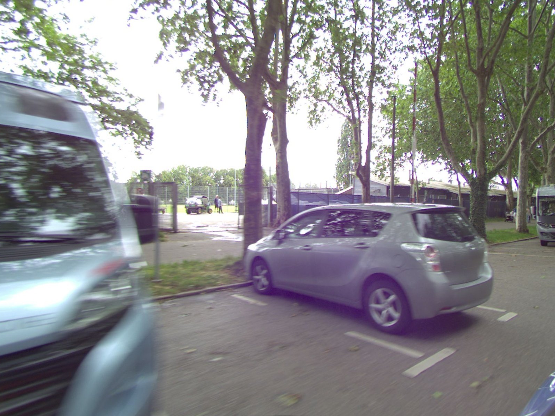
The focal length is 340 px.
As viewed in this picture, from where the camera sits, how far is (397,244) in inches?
165

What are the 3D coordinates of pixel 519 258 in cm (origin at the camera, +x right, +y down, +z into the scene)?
(779, 155, 1094)

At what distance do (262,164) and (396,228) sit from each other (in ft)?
14.9

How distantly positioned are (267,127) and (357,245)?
4259mm

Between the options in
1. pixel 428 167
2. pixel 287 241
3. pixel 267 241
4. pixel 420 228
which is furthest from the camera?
pixel 428 167

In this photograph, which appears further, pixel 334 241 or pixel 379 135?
pixel 379 135

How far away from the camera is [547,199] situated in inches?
677

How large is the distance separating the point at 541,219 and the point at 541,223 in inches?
8.7

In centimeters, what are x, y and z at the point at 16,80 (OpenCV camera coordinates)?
(-205, -96, 274)

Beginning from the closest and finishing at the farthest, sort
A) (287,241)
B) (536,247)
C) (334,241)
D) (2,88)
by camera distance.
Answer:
(2,88)
(334,241)
(287,241)
(536,247)

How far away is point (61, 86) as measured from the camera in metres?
3.03

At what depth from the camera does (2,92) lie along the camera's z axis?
2518mm

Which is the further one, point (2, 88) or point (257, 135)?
point (257, 135)

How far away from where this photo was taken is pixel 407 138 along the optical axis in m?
30.6

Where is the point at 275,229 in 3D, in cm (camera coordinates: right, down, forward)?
(-3, 35, 591)

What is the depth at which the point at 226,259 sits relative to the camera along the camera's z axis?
905cm

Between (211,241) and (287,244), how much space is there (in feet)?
25.2

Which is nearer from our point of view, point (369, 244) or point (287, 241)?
point (369, 244)

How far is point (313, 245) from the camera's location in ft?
17.6

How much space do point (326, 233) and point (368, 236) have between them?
2.71 feet

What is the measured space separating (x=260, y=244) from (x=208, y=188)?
113ft

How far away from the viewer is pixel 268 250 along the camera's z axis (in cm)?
633

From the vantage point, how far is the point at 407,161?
29684mm
